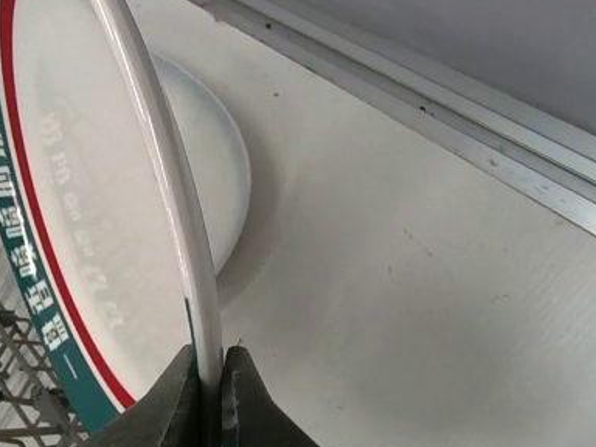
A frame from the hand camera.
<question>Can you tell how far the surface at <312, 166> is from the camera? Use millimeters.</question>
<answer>416 mm</answer>
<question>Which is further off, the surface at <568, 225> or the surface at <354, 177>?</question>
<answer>The surface at <354, 177></answer>
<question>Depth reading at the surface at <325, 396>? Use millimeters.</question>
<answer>369 mm</answer>
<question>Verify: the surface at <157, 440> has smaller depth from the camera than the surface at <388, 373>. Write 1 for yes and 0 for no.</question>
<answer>1</answer>
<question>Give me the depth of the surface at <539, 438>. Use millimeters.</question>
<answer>310 mm</answer>
